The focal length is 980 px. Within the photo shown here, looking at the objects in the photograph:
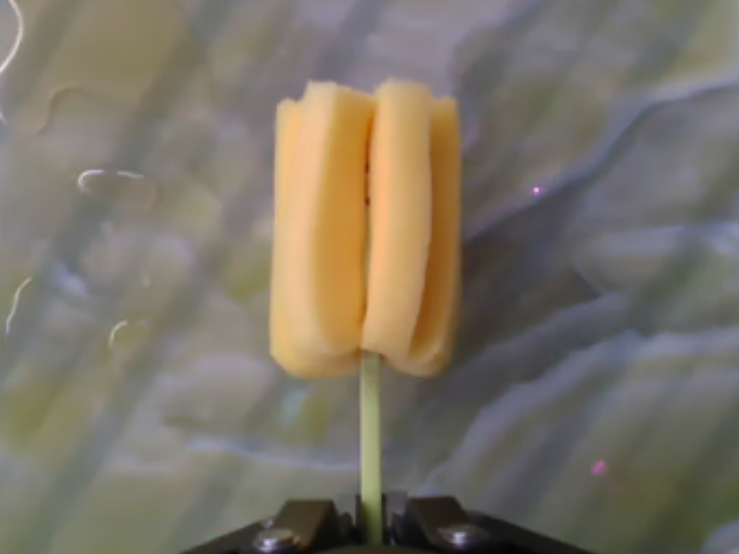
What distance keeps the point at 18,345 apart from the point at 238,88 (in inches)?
4.20

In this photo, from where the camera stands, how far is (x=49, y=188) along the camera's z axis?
0.31 metres

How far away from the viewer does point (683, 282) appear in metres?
0.29

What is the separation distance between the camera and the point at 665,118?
291 millimetres

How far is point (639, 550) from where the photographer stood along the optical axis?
0.997 feet

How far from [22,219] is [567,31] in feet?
0.58

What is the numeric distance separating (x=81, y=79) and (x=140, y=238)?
0.05 metres

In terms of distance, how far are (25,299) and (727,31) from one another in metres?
0.23

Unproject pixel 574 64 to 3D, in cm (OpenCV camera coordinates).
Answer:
(6.1, -6.4, 29.1)

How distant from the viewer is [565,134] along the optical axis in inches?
11.56

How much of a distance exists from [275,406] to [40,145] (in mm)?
109

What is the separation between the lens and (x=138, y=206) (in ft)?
1.00

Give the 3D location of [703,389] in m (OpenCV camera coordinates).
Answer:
(0.101, 0.034, 0.297)

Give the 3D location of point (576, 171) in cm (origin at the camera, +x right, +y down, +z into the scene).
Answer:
(6.2, -3.2, 29.4)

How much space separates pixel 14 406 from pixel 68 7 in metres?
0.13

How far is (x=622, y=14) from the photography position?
289 mm

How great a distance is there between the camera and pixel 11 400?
31.6 cm

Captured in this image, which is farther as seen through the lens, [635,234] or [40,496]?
[40,496]

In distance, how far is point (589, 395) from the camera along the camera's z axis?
11.84 inches
